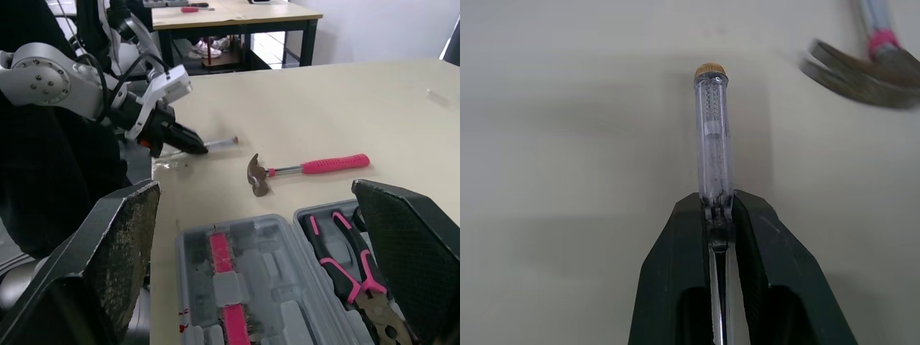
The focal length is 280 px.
the depth at the surface at (866, 35)? Answer: 129mm or so.
How far is the surface at (794, 91) from where the picture was taken? Answer: That's 120mm.
what is distance of the surface at (816, 103) to the camera Answer: Close to 119mm.
Compute the norm of the vector from the surface at (816, 103) to the surface at (794, 91). Answer: That's roughly 10mm.
Find the depth of the surface at (807, 91). Answer: Approximately 120mm.
How far do you reckon the surface at (699, 168) is from the surface at (866, 35)? Answer: roughly 104mm
is the camera less than 200mm away from the surface at (699, 168) Answer: Yes.
Figure out whether the surface at (725, 203) or the surface at (763, 70) is nearer the camera. Answer: the surface at (725, 203)
